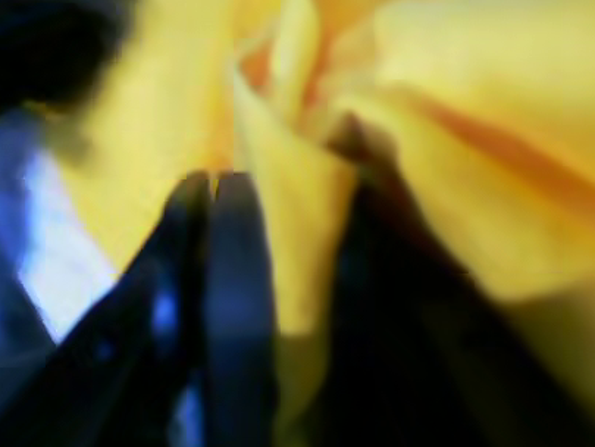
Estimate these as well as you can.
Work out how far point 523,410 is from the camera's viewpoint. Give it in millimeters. 70 millimeters
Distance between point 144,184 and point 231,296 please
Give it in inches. 7.1 inches
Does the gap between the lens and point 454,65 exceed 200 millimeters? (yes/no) no
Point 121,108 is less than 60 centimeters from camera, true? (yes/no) yes
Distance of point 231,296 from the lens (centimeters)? 9.0 centimeters
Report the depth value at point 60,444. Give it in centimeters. 6.9 centimeters
